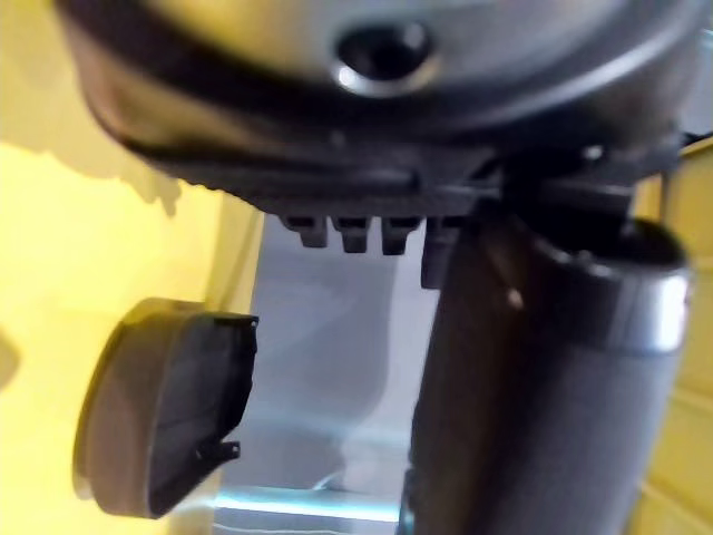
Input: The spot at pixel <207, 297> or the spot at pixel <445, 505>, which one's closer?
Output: the spot at pixel <445, 505>
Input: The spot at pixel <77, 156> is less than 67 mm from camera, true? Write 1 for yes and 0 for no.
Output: 0
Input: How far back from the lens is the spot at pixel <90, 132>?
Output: 165 mm
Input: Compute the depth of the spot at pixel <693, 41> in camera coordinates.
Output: 38 mm
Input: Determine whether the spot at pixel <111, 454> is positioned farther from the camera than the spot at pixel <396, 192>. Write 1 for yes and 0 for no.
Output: 1
